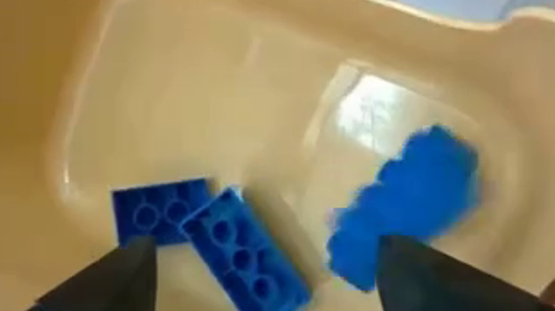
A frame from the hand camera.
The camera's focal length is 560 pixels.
(1) Stitching this image onto the right end of a panorama, would the yellow bin seen at (169, 62) sit nearer the stitch line than the far edge?
Solution: yes
(2) If the photo were mistakenly rotated 180 degrees and then flipped left-to-right, which side of centre would the yellow bin seen at (169, 62) be on, right or left?
Solution: left
